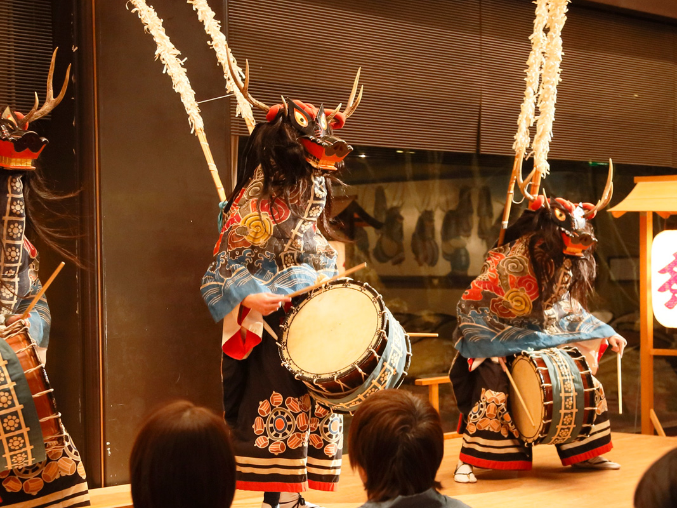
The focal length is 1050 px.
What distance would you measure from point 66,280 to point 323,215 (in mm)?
1256

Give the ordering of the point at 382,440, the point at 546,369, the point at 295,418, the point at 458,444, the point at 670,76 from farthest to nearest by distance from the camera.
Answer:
the point at 670,76 → the point at 458,444 → the point at 546,369 → the point at 295,418 → the point at 382,440

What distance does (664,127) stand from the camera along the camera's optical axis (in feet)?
22.6

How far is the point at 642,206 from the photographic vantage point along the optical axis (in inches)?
219

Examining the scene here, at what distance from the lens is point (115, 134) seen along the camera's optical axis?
4.32m

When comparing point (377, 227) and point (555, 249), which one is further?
point (377, 227)

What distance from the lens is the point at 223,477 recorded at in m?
1.67

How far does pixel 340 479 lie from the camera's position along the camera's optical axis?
4525mm

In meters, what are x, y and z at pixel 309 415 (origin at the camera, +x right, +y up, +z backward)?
(-0.10, -0.56, -3.60)

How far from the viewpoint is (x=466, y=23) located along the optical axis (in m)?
5.80

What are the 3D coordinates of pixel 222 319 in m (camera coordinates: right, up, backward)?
(-0.40, -0.22, -3.61)

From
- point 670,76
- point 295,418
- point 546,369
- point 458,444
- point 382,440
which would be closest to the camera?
point 382,440

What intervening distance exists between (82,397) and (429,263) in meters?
2.45

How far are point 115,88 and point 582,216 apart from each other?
2.03 meters

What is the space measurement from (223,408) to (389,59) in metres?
2.12

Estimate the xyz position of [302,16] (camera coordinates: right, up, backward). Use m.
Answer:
(-0.17, 1.14, -5.09)

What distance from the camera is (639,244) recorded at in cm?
720

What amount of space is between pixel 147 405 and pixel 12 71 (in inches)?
57.6

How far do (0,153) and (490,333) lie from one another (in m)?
2.20

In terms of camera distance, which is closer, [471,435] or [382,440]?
[382,440]

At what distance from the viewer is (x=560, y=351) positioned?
443 centimetres

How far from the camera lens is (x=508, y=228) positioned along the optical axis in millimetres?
4567
